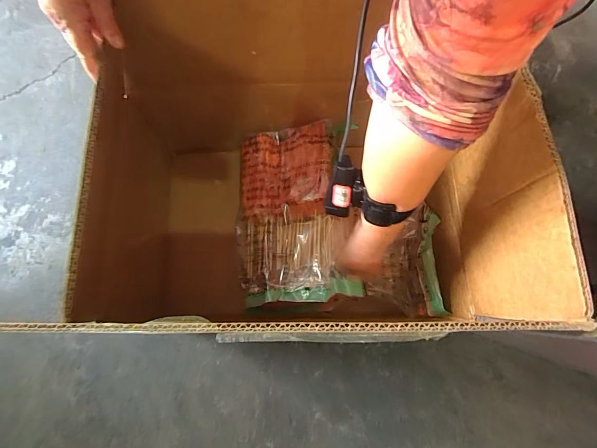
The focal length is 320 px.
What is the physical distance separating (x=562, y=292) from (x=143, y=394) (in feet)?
2.223

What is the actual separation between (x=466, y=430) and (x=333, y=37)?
69.8cm

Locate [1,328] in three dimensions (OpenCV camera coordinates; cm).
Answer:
(-23.4, 8.2, 24.9)

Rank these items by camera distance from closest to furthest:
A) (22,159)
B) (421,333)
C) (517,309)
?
(421,333)
(517,309)
(22,159)

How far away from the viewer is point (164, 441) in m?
0.586

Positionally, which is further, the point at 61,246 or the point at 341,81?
the point at 61,246

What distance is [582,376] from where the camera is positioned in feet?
1.970

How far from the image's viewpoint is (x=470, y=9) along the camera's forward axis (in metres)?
0.181

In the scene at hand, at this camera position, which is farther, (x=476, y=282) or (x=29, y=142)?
(x=29, y=142)

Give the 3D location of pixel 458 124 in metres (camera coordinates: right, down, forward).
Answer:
(0.121, -0.075, 0.239)

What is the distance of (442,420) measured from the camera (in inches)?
23.20

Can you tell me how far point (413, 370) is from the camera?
24.13 inches

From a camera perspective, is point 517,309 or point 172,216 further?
point 172,216

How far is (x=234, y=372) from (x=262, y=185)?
1.192ft

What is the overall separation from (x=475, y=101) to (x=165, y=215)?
62.5 cm

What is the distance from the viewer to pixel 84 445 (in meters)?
0.586

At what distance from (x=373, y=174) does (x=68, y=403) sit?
0.698 m

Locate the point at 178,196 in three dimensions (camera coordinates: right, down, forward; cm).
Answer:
(-27.1, -6.3, 71.0)

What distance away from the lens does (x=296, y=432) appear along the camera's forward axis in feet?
1.935

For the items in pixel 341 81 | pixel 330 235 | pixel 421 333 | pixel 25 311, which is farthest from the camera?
pixel 25 311

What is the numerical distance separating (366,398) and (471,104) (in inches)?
22.24

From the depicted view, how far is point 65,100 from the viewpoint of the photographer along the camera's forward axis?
0.796 m

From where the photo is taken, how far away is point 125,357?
0.624 meters
